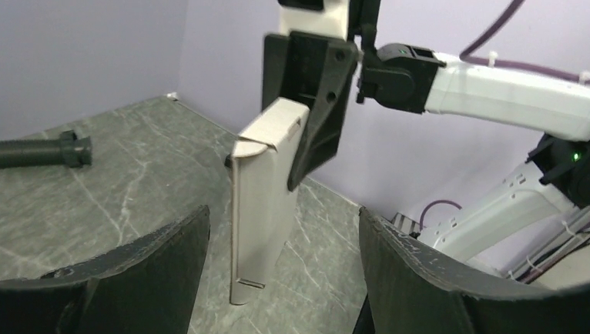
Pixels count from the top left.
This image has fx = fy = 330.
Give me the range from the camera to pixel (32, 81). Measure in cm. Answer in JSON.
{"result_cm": 61.1}

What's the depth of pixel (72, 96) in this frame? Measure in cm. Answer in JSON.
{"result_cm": 69.6}

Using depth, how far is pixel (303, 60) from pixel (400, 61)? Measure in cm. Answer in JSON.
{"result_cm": 11.1}

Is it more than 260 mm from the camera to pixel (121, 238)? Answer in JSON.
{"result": true}

